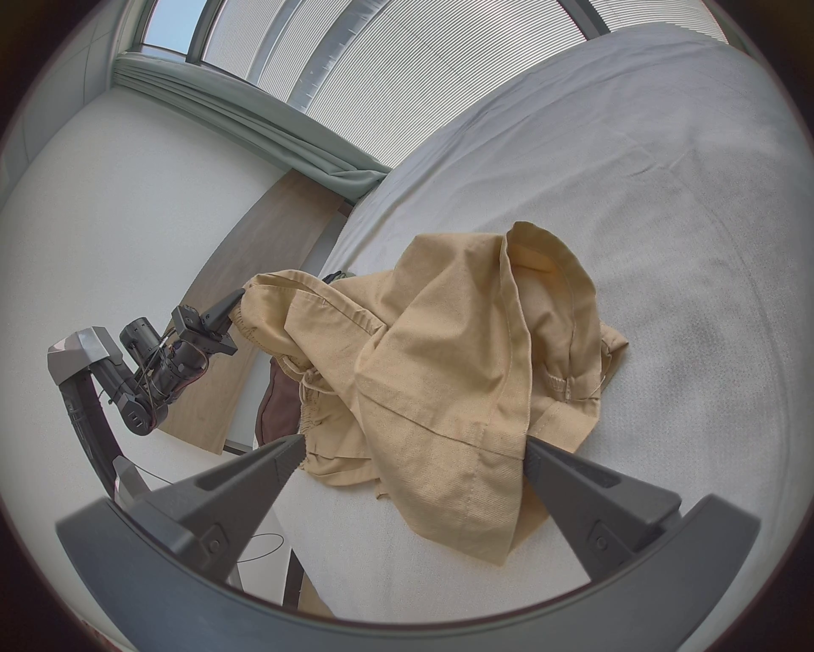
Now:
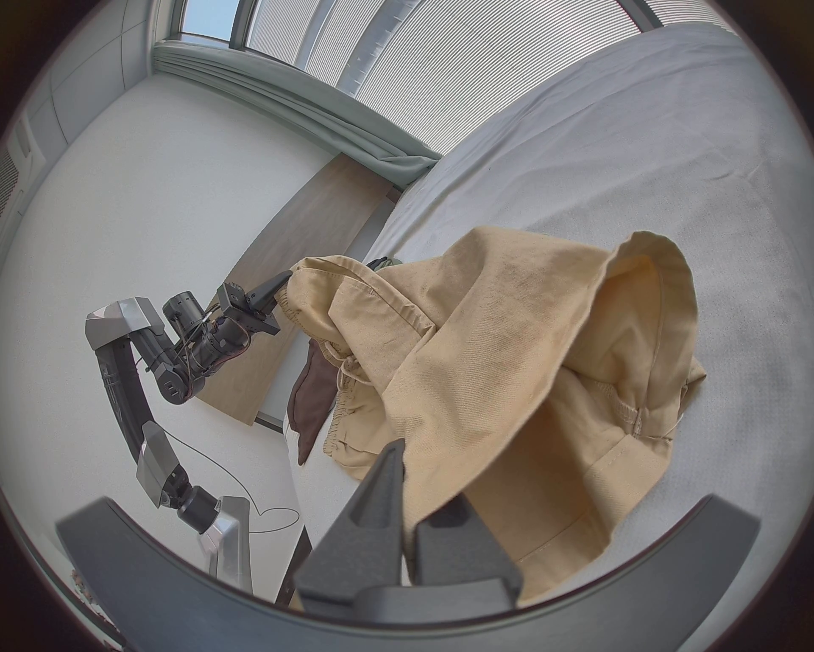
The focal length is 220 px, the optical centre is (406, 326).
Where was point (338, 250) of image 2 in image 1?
[291, 266]
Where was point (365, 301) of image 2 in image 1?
[318, 311]
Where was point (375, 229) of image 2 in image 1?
[328, 244]
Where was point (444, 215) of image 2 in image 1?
[393, 227]
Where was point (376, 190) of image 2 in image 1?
[327, 205]
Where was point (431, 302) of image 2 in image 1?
[385, 307]
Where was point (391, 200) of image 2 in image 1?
[343, 214]
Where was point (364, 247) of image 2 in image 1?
[319, 263]
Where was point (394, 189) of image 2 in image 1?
[345, 204]
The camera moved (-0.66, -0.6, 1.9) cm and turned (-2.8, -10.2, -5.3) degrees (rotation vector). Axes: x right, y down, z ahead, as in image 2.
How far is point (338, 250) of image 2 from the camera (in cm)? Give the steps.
Same point in image 1: (291, 266)
Lens distortion: too large to triangulate
Depth by eye ≈ 102.2 cm
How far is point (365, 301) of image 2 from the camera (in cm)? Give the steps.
Same point in image 1: (318, 311)
Lens distortion: small
Without the rotation = (318, 311) rotated by (2.8, 10.2, 5.3) degrees = (363, 295)
Disparity in y = 295 - 301 = -6 px, too small to triangulate
Depth by eye ≈ 24.5 cm
